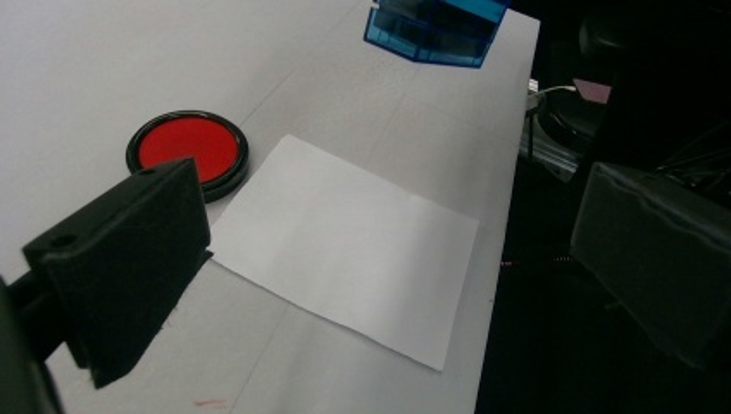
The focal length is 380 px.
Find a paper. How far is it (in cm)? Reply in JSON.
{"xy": [350, 245], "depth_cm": 22.5}
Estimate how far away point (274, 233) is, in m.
0.218
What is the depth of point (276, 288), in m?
0.200
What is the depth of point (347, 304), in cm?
20.3
